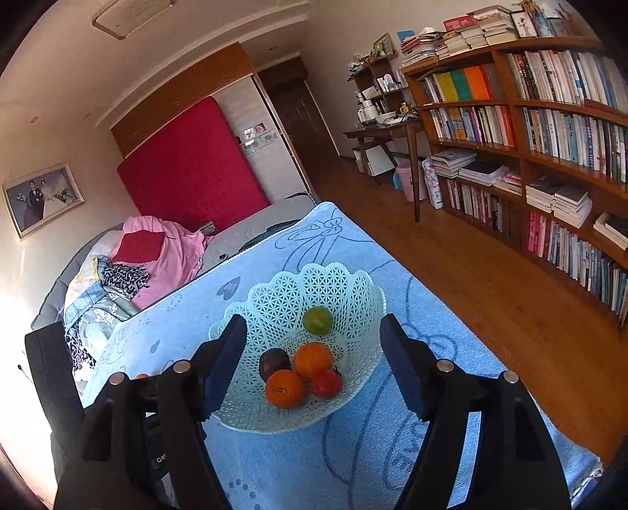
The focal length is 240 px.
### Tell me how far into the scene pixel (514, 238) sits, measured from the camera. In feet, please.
3.4ft

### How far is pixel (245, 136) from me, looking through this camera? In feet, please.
9.9ft

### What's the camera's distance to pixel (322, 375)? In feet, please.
0.7ft

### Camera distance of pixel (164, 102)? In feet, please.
8.3ft

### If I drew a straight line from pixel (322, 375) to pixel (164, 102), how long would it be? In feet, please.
13.0ft

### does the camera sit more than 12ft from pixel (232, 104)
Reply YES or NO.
NO

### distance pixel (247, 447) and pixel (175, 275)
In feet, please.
5.3ft

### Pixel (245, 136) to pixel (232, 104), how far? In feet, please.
1.7ft

